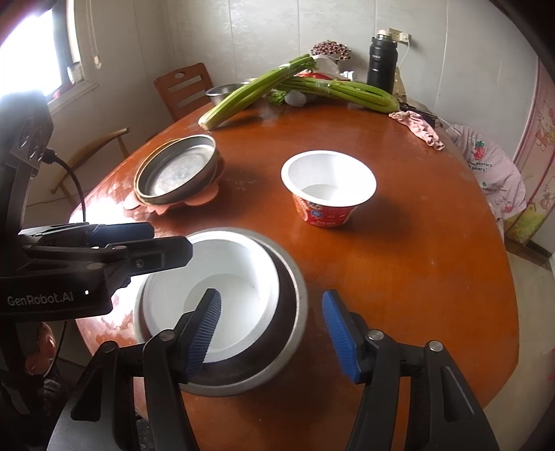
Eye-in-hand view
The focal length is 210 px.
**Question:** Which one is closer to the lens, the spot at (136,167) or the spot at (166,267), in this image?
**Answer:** The spot at (166,267) is nearer the lens.

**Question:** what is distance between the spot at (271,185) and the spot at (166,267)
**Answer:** About 22.4 cm.

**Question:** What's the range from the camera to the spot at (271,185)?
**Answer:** It's about 30.6 cm away.

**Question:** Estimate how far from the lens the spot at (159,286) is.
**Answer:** The depth is 15.9 cm.

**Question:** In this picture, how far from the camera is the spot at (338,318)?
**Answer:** I'd estimate 8.9 cm.

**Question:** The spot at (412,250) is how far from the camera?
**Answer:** Its depth is about 22.2 cm.

